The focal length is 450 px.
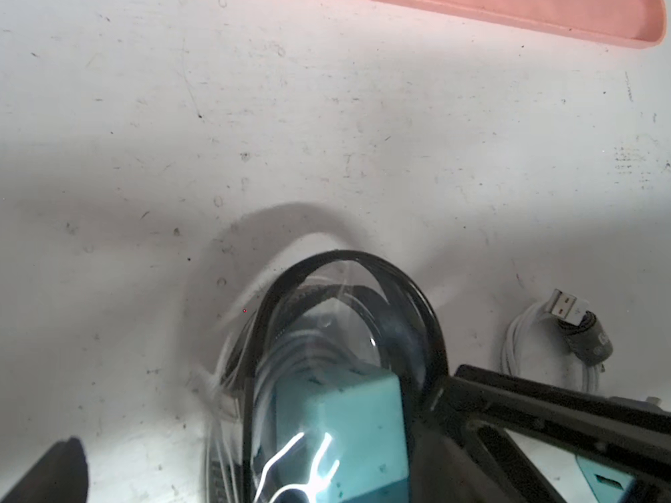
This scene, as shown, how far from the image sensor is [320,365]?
15.9 centimetres

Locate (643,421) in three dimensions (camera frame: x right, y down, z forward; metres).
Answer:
(0.090, 0.047, 0.163)

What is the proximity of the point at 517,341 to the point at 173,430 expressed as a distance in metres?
0.18

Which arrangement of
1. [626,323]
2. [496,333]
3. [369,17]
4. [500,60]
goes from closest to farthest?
[369,17], [496,333], [500,60], [626,323]

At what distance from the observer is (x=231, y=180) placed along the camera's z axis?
0.17m

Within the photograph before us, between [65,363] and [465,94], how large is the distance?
23.0 centimetres

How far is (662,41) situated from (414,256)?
0.28m

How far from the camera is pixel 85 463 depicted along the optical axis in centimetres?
9.3

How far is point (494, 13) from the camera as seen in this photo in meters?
0.27

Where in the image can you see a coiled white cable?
[535,347]

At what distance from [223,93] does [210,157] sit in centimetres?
2.7

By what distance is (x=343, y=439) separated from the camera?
15.3 centimetres

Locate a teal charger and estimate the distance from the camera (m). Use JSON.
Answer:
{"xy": [345, 437], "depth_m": 0.153}

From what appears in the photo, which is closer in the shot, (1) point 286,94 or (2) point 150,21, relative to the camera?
(2) point 150,21

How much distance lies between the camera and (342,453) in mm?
152

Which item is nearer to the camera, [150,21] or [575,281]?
[150,21]

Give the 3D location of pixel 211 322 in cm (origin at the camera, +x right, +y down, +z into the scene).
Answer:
(-4.7, 2.4, 16.4)

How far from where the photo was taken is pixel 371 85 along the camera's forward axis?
0.22 m

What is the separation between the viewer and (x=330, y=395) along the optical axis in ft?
0.50
